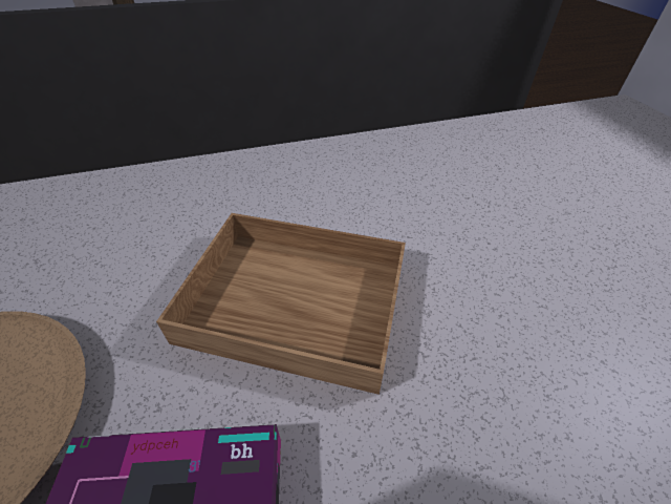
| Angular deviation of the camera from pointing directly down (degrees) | 45 |
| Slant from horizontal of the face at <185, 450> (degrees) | 0 |
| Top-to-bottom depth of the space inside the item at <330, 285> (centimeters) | 3 |
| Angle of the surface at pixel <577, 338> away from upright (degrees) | 90 |
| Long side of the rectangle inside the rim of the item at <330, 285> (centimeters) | 17 |
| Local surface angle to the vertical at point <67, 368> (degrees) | 67 |
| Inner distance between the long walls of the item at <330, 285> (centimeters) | 13 |
